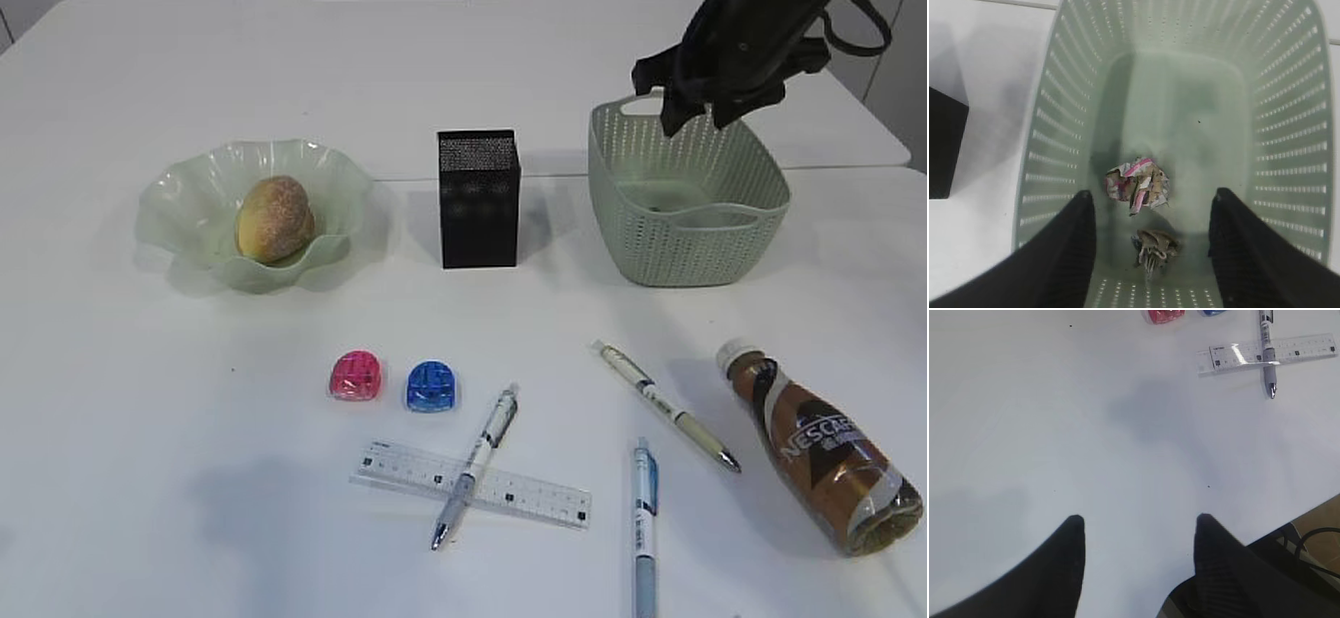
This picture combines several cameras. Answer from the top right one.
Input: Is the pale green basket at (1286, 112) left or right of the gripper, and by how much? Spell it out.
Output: right nine centimetres
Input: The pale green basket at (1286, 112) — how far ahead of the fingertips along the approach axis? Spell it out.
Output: eleven centimetres
